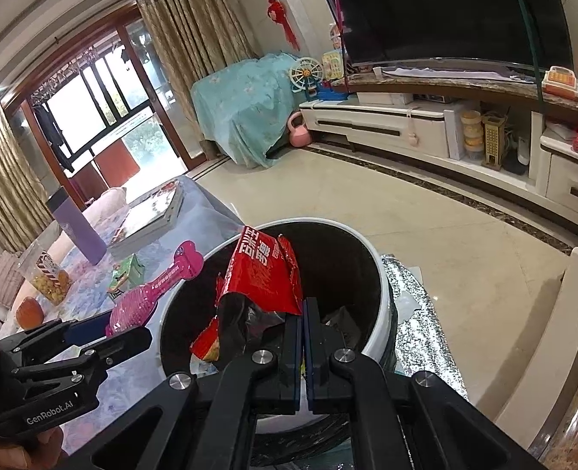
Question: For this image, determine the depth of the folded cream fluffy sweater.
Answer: Not in this picture

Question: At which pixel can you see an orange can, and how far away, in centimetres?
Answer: Not in frame

Question: I'd like the distance from the camera to the spot at [145, 109].
Answer: Roughly 284.3 cm

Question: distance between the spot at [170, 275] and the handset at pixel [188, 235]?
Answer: No handset in this image

